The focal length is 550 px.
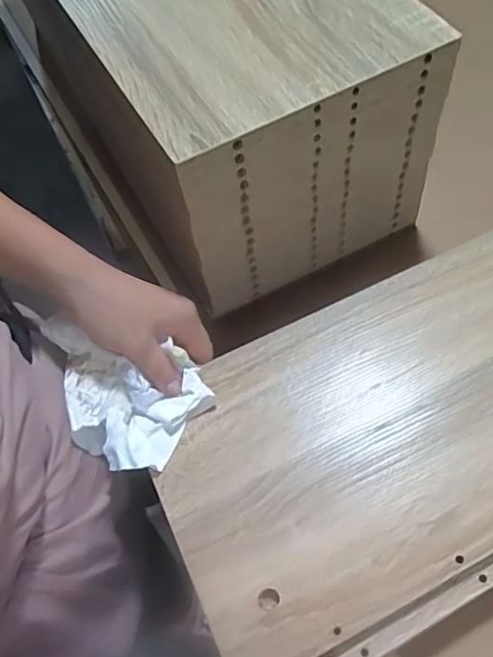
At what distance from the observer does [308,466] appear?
0.407 m

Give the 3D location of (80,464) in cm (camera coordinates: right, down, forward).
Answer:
(-12.5, 10.5, 43.6)

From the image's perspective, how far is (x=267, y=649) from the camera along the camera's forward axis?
346 millimetres

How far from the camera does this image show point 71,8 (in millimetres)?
485

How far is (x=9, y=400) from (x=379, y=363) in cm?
26.8

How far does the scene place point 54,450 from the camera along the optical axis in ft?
1.356

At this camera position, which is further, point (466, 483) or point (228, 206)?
point (228, 206)

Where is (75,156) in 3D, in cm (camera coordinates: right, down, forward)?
(-20.6, -20.9, 73.6)

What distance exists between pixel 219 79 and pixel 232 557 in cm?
34.0

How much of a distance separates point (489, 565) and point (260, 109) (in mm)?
351

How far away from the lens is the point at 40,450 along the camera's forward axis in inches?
15.48

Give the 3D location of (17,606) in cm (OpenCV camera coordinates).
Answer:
(-15.5, 19.2, 38.7)

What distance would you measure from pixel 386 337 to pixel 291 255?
0.125 m

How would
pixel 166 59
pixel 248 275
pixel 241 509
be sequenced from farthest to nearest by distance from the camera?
pixel 248 275 > pixel 166 59 > pixel 241 509

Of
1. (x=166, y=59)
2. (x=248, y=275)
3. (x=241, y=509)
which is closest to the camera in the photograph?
(x=241, y=509)

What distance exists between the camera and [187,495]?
41.1 centimetres

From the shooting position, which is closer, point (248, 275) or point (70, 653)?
point (70, 653)

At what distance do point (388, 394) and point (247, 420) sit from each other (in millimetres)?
114

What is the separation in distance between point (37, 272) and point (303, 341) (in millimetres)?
208

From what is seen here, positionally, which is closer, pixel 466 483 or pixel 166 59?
pixel 466 483

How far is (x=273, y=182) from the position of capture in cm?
44.1

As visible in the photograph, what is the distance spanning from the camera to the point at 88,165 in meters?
0.712

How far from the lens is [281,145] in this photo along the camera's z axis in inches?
16.08
